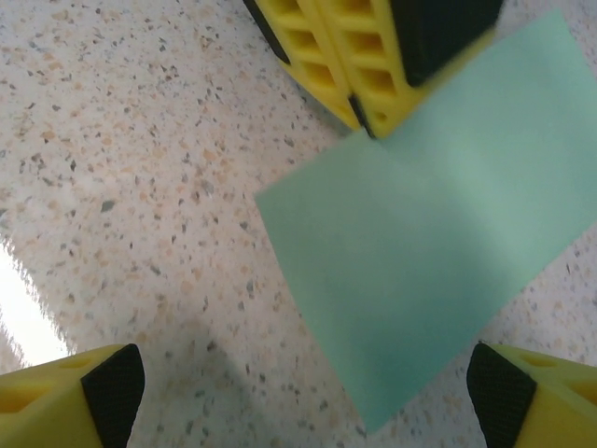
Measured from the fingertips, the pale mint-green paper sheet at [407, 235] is eight centimetres away.
